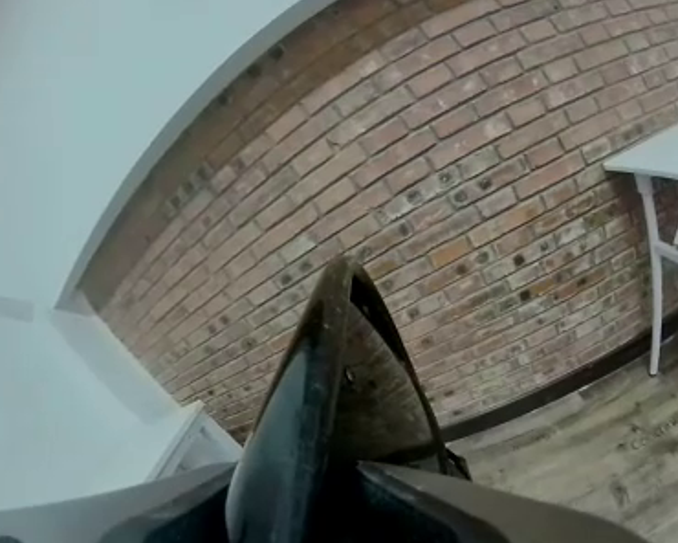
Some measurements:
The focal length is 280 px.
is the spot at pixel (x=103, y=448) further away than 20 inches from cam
yep
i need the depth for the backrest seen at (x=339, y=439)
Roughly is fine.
I don't see the backrest anywhere in the frame.
